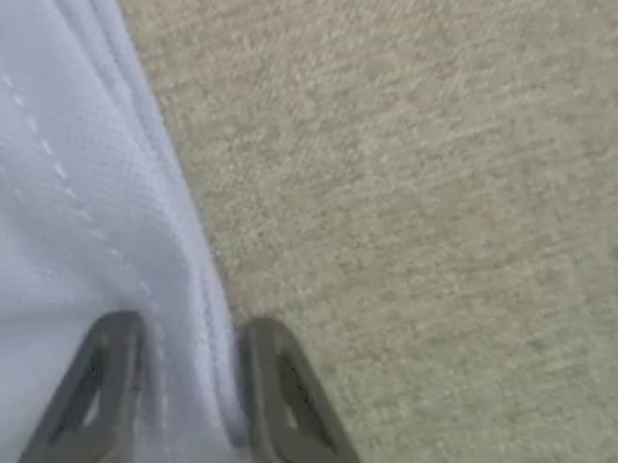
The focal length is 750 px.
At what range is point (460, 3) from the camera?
0.349 feet

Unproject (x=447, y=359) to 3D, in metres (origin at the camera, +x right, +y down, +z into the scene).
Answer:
(0.018, 0.017, 0.105)

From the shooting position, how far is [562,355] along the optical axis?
0.10m

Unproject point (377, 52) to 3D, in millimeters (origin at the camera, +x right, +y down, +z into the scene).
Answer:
(9, -24, 106)

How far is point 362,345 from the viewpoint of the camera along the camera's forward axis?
4.10 inches

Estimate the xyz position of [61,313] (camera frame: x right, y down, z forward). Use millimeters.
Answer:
(-33, 11, 97)

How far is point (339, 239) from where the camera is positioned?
0.10 meters

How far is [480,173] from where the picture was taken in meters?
0.11

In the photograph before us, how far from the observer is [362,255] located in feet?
0.34

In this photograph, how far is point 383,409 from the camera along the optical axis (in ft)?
0.34

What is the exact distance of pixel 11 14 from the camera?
3.73 inches

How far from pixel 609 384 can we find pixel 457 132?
38 mm

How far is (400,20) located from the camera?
0.11 metres

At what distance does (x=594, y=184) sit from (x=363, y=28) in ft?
0.12
